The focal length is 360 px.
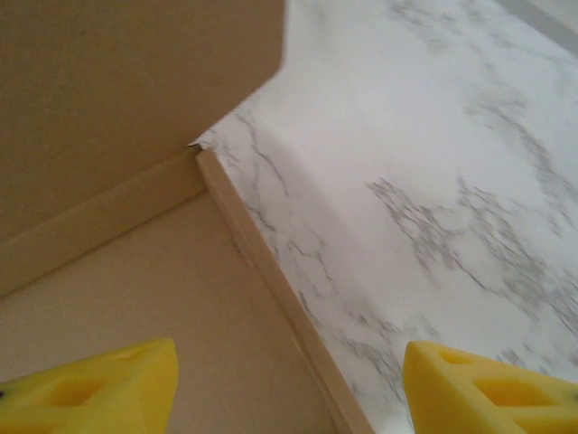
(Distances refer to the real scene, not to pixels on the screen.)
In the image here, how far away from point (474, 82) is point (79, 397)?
0.26 m

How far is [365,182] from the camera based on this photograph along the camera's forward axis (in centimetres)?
21.1

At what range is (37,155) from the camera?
10.4cm

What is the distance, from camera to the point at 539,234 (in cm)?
20.9

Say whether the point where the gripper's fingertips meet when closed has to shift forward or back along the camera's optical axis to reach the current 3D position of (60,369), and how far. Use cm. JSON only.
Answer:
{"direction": "back", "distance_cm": 2.0}

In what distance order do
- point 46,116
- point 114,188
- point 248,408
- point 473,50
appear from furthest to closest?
point 473,50
point 248,408
point 114,188
point 46,116

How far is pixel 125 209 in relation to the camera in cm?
17.4

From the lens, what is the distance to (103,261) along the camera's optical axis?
19.2 cm

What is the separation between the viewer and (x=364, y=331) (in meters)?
0.19

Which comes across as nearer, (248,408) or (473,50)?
(248,408)

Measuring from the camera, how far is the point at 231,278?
0.635 feet

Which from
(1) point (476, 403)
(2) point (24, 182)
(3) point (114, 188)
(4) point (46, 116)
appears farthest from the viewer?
(3) point (114, 188)

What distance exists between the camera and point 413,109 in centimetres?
22.5

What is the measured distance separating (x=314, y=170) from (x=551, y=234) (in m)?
0.15

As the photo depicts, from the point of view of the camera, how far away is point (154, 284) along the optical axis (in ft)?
0.63

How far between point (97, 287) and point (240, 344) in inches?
3.23

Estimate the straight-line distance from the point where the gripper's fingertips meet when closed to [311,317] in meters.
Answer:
0.10

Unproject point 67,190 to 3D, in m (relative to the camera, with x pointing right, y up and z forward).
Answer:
(-0.084, 0.011, 0.133)

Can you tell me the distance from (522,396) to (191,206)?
0.17 m

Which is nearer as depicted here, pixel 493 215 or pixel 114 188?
pixel 114 188

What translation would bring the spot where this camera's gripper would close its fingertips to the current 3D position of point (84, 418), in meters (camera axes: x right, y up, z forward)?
(-0.034, 0.004, -0.036)

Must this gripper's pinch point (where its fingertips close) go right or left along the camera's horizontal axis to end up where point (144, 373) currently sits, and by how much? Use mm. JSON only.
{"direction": "left", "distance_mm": 31}

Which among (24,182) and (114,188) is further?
(114,188)

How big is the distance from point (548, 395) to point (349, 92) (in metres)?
0.20

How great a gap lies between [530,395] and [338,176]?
0.514 ft

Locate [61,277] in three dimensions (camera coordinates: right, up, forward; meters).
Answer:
(-0.122, -0.031, 0.189)

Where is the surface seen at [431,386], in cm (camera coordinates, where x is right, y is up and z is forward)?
(3.1, -3.6, 7.7)
